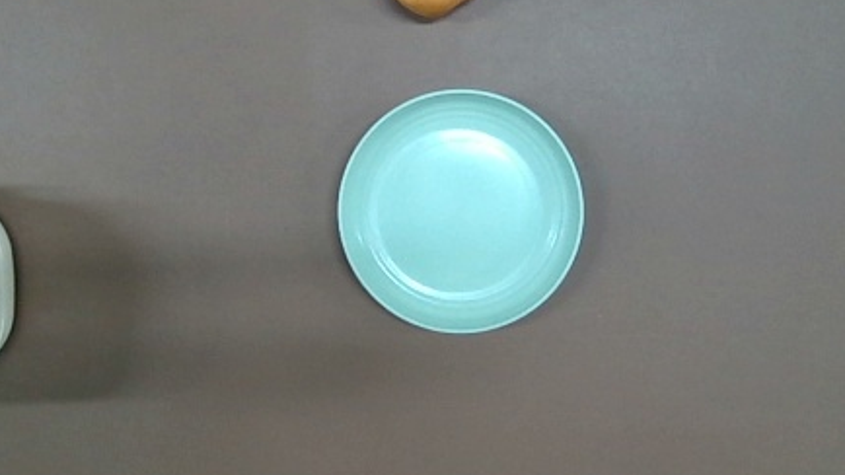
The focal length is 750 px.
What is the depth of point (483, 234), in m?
0.630
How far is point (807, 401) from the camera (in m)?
0.646
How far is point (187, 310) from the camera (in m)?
0.650
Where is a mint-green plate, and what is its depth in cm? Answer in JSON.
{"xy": [460, 199], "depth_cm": 62.6}
